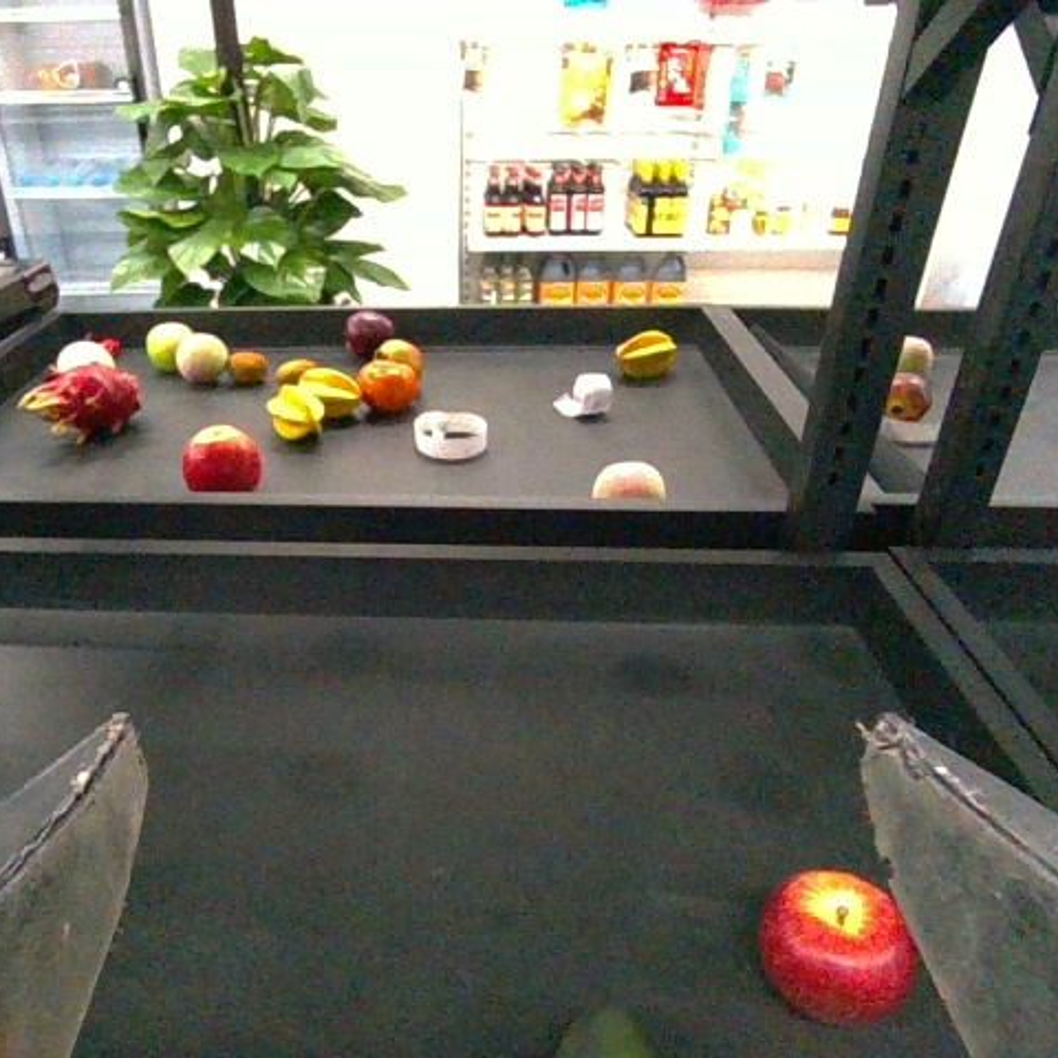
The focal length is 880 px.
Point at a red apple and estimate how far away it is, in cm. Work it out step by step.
Pixel: (223, 452)
Endpoints: (184, 458), (261, 458)
Span in pixels = 261 - 184 = 77 px
Actual span: about 9.1 cm
Distance = focal length * actual span / span in pixels = 880 * 9.1 / 77 = 104.0 cm
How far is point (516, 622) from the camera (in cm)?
84.3
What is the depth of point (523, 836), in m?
0.629
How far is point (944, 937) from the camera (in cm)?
8.6
